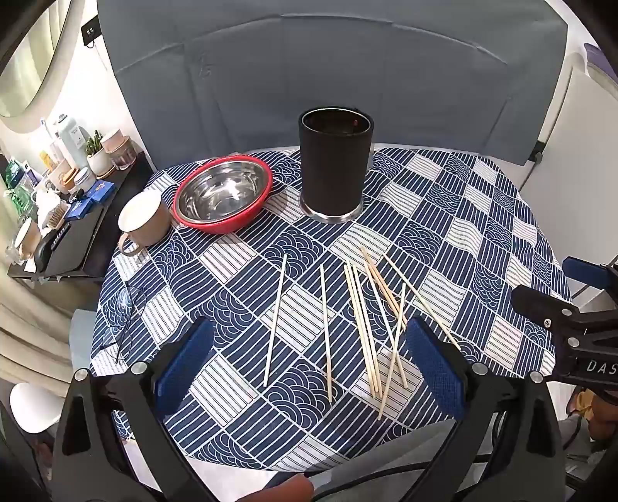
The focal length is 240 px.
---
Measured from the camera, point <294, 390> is 0.255 m away.
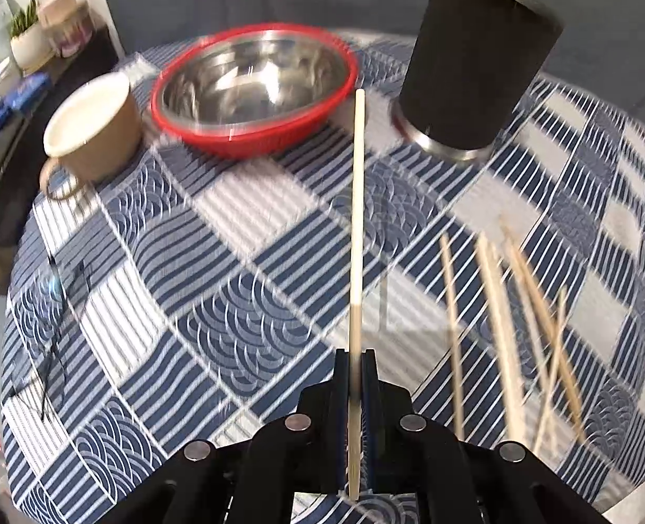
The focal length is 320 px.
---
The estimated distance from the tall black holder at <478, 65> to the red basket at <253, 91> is 0.208 m.
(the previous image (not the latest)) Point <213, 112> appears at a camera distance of 0.425 m.
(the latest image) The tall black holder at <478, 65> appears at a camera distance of 0.188 m.
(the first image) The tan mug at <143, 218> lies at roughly 0.335 m from the camera.
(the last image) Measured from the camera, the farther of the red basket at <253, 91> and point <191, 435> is the red basket at <253, 91>.
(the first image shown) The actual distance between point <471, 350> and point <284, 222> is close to 0.364 m.
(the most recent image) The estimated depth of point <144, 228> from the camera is 0.238 m.
